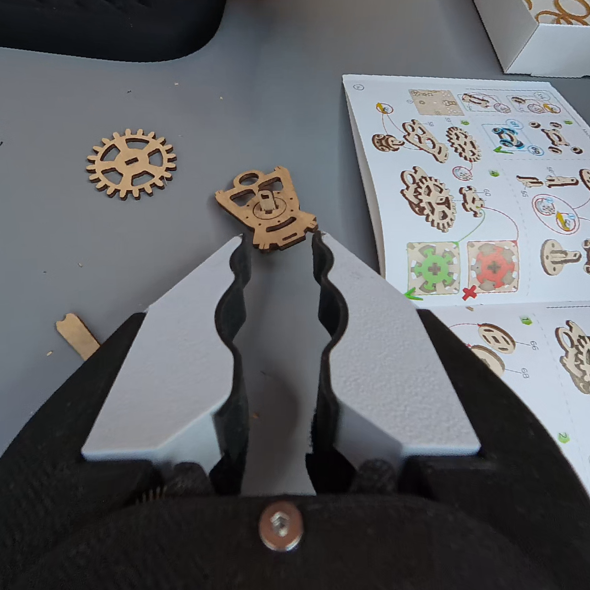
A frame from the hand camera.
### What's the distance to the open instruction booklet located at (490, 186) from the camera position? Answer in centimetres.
Roughly 18 cm

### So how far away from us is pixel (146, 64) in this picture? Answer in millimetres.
Roughly 208 mm

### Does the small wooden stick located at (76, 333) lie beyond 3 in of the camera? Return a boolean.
True

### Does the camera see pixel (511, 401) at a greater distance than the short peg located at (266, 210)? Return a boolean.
False

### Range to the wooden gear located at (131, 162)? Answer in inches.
Roughly 7 in

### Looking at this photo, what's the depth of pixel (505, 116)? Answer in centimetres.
Roughly 22 cm

